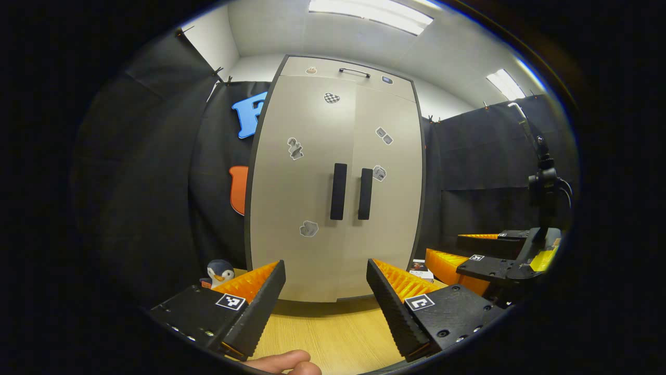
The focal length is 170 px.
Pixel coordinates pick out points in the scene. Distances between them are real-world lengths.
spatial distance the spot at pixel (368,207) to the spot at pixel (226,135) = 88 centimeters
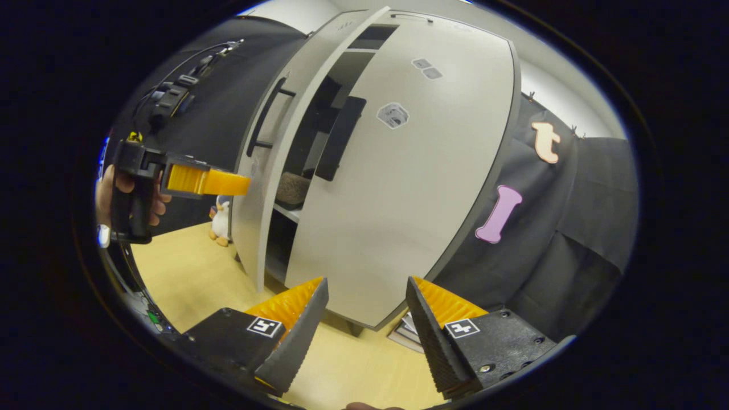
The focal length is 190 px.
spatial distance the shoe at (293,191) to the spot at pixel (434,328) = 35 centimeters
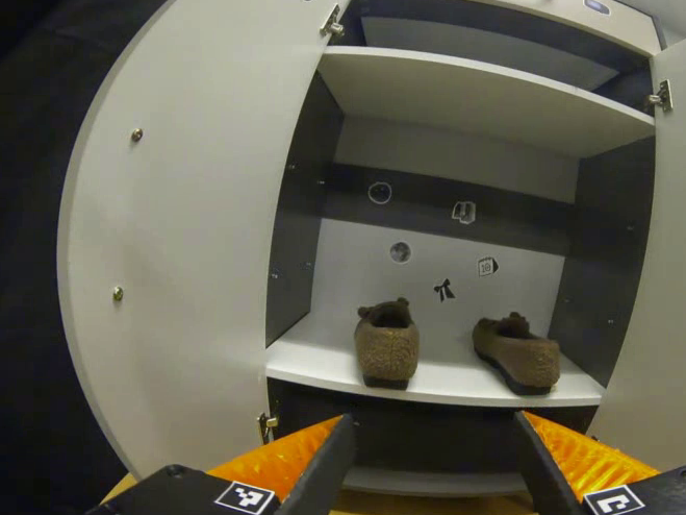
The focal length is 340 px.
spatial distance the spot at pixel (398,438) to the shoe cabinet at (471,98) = 62 centimeters
